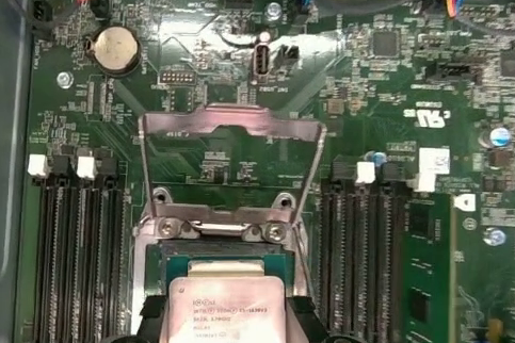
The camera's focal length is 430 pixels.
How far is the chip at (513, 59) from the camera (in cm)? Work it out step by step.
Actual span ~ 1.2 cm
Endpoints: (513, 50), (513, 77)
Span in pixels = 77 - 50 = 27 px
Distance = focal length * actual span / span in pixels = 430 * 1.2 / 27 = 19.1 cm
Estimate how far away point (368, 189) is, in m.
0.180
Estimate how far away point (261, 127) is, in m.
0.138
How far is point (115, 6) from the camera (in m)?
0.197
